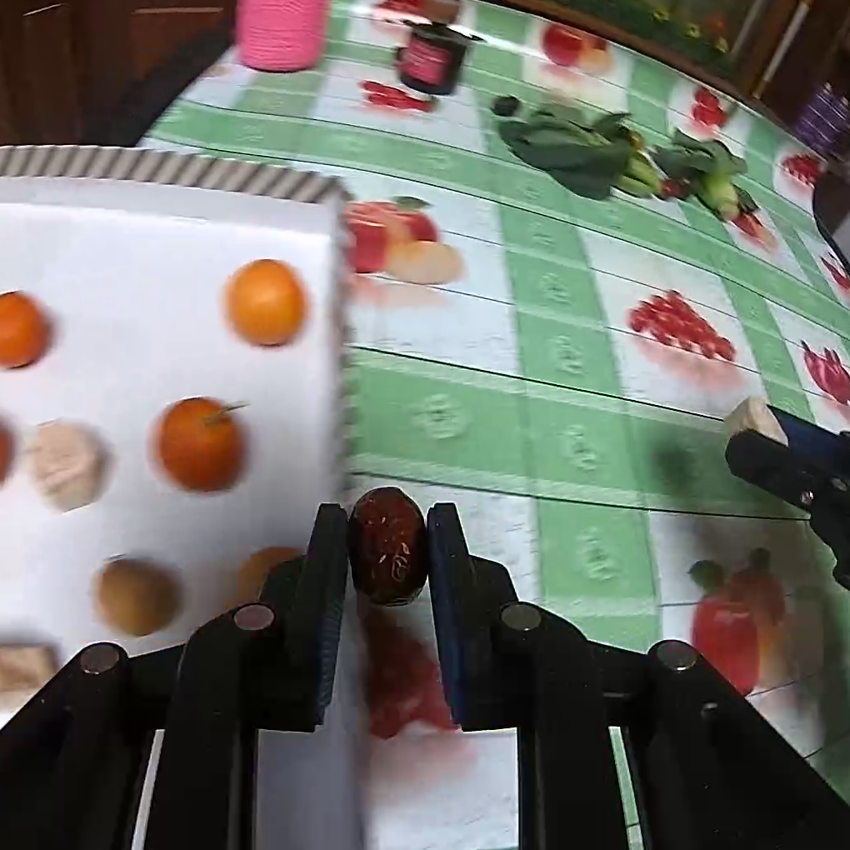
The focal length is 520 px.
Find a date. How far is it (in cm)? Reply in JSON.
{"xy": [387, 547], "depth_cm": 11.1}
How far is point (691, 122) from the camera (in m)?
0.50
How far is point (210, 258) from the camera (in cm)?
22.7
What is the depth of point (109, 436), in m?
0.17
